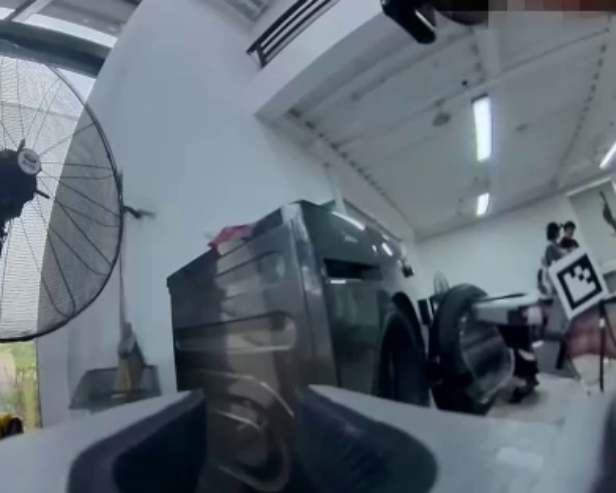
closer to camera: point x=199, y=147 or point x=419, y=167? point x=199, y=147
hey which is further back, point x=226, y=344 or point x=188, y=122 point x=188, y=122
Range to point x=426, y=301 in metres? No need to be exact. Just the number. 2.8
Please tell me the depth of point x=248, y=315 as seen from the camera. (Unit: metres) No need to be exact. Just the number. 0.4
